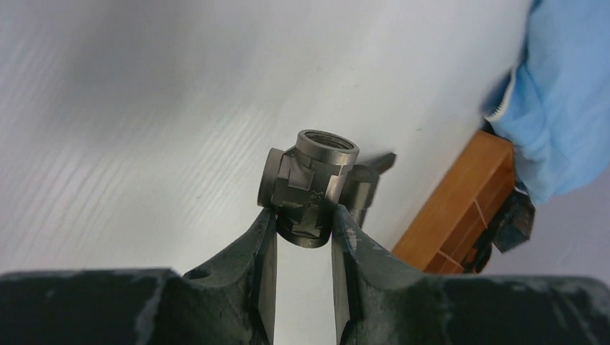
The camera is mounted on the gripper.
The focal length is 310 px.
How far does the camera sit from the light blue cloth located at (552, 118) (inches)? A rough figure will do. About 16 inches.
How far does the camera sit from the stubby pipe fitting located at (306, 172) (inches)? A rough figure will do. About 5 inches.
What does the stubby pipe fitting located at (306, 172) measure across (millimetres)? About 33 millimetres.
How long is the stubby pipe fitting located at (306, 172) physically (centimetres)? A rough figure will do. About 5 centimetres.
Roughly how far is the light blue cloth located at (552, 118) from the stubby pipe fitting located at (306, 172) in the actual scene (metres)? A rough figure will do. About 0.43 metres.
